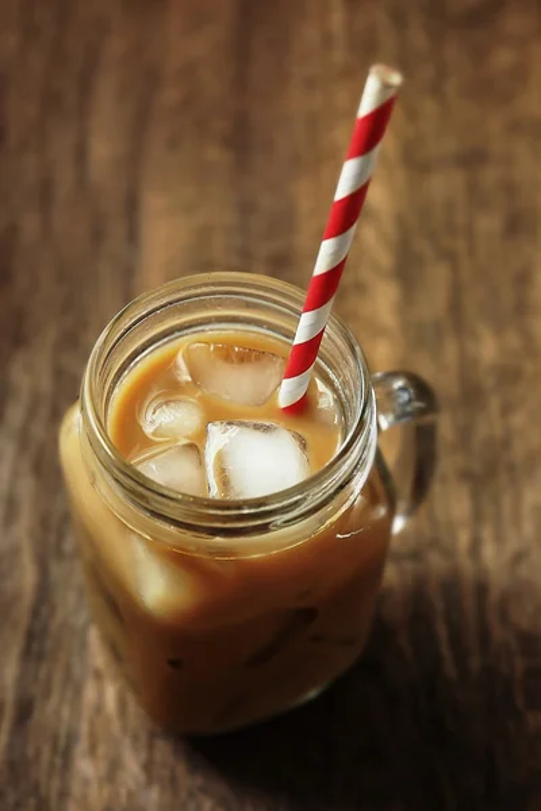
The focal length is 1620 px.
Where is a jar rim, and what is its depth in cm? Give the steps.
Position in the image: (222, 507)
Opposite edges: (100, 334), (336, 491)
Size in the image = sqrt((336 - 100)^2 + (491 - 334)^2) = 283 px
Physical size: about 6.9 cm
Depth = focal length * physical size / size in the image = 1620 * 6.9 / 283 = 39.5 cm
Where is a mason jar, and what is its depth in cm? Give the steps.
Position in the image: (238, 557)
Opposite edges: (214, 731), (267, 277)
Size in the image = sqrt((267 - 214)^2 + (731 - 277)^2) = 457 px
Physical size: about 11.9 cm
Depth = focal length * physical size / size in the image = 1620 * 11.9 / 457 = 42.2 cm
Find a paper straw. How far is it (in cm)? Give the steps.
Position in the image: (338, 230)
Opposite edges: (287, 408), (387, 68)
Size in the image = sqrt((387 - 287)^2 + (408 - 68)^2) = 354 px
Physical size: about 8.3 cm
Depth = focal length * physical size / size in the image = 1620 * 8.3 / 354 = 38.0 cm
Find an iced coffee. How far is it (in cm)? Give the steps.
Position in the image: (244, 583)
Opposite edges: (195, 335), (252, 721)
Size in the image = sqrt((252 - 195)^2 + (721 - 335)^2) = 390 px
Physical size: about 10.2 cm
Depth = focal length * physical size / size in the image = 1620 * 10.2 / 390 = 42.4 cm
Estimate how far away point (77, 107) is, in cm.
60.3
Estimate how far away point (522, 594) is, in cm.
49.9
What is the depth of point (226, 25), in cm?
62.9
